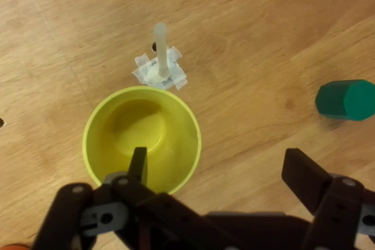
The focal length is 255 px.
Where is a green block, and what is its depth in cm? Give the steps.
Pixel: (349, 99)
Edge pixels: (347, 80), (347, 119)
Size in the image = 119 − 80 = 39 px
Real size ≈ 3.8 cm
Depth = focal length × real size / size in the image = 255 × 3.8 / 39 = 24.8 cm
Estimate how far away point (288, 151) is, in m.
0.154
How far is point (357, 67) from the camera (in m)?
0.279
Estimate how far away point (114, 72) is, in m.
0.240
